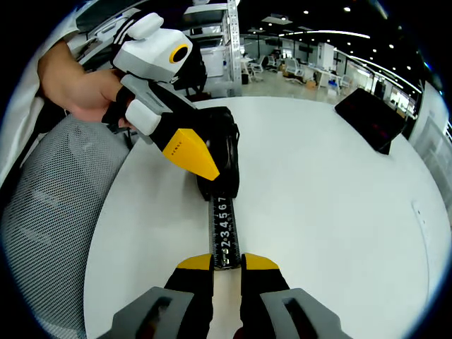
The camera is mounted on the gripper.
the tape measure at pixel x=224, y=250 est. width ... 2 centimetres
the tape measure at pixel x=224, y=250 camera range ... 11 centimetres
